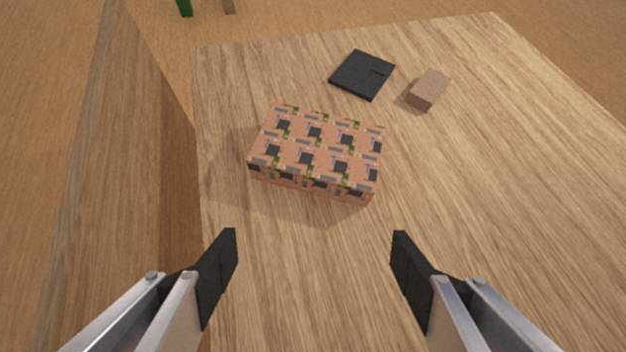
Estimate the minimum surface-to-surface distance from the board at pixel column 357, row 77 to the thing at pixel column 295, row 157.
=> 12 cm
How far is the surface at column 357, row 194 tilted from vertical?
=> 1 deg
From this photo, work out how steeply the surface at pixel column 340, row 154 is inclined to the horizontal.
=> 0 deg
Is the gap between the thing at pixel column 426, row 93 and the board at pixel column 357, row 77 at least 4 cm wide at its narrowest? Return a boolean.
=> true
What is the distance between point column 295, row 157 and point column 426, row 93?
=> 36 cm
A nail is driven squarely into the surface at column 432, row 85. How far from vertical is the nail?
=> 0 deg
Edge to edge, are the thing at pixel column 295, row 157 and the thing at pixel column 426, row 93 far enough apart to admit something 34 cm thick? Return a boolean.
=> false
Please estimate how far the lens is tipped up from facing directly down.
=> 29 deg
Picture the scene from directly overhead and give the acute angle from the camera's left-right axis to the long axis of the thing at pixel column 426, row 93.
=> 52 deg
